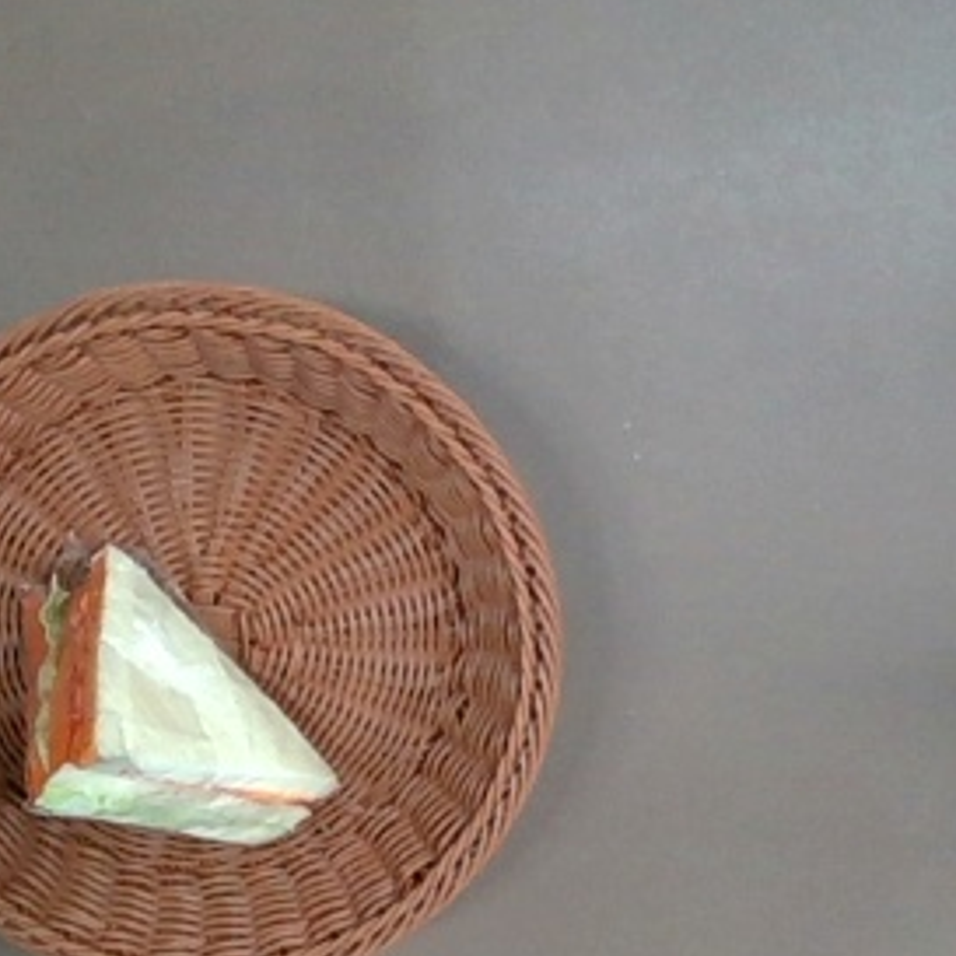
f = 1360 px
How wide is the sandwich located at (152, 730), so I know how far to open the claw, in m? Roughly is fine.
0.13
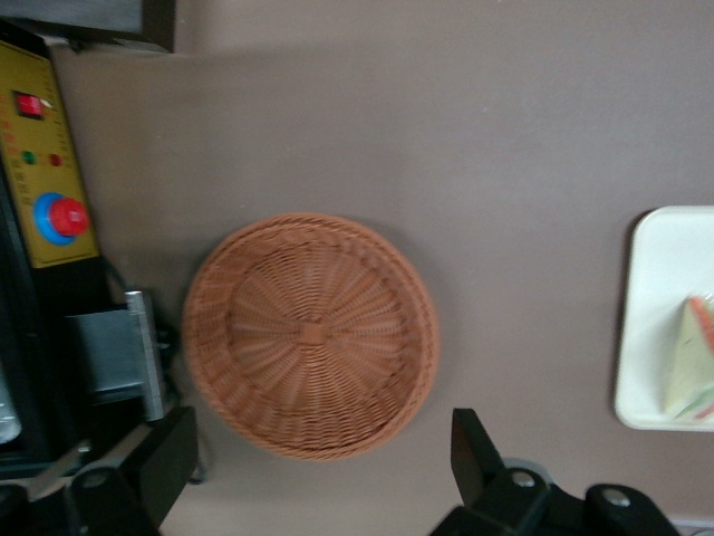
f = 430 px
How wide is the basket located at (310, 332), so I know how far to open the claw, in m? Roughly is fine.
0.29
